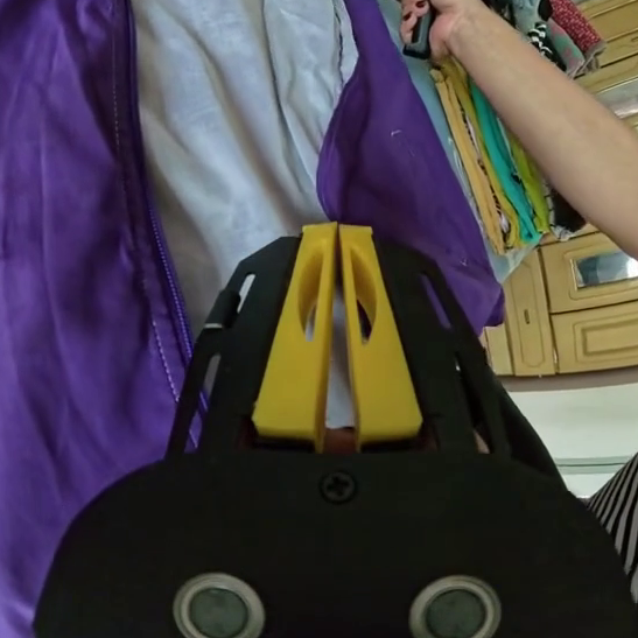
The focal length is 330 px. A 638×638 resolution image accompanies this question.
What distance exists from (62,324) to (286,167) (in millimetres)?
194

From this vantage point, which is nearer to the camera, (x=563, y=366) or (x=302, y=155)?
(x=302, y=155)

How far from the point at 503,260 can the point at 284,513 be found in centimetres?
67.2

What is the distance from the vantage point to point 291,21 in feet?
0.779

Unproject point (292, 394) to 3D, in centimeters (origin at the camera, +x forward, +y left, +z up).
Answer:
(7.4, 0.6, -1.7)

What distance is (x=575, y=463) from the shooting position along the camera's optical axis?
178.8 centimetres

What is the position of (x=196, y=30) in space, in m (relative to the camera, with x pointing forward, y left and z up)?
(0.184, 0.107, 0.224)

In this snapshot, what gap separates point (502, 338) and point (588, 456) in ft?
3.547

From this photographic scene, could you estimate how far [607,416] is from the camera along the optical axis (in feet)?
5.029

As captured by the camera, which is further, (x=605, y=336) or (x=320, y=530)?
(x=605, y=336)

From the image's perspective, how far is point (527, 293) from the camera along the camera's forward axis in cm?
182.0

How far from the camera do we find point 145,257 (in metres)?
0.162

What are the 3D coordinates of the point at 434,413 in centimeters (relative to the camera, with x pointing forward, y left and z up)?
(6.9, -2.5, -2.2)

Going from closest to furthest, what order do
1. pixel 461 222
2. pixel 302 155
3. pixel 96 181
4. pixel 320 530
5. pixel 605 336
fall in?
pixel 320 530 → pixel 96 181 → pixel 302 155 → pixel 461 222 → pixel 605 336

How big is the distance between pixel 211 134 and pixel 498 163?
1.738 ft

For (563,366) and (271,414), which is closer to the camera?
(271,414)

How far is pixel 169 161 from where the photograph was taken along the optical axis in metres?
0.184

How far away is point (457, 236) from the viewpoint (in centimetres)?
40.9

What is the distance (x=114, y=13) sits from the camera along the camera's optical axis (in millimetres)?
130

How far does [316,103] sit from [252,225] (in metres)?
0.155

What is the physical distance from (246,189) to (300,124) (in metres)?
0.101

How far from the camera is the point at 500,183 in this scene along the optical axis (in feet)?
1.654

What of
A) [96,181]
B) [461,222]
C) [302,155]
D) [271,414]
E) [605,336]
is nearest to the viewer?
[271,414]
